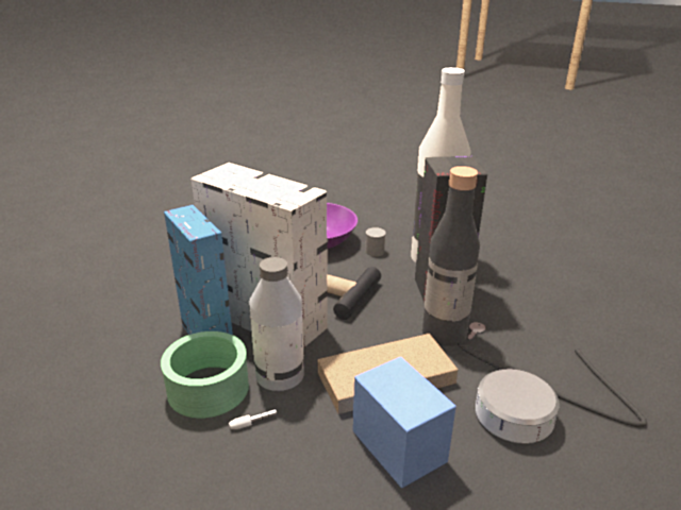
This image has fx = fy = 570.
Ranking the box at (402, 420) and the plug at (250, 420) by depth, the farther comes out as the plug.
Pixel (169, 323) is at a depth of 30.9 inches.
Looking through the camera, pixel (299, 355) is about 26.2 inches away.
Of pixel (563, 133) and pixel (571, 440), the shallower in depth is pixel (571, 440).
Looking through the camera, pixel (201, 456) is about 23.2 inches away.
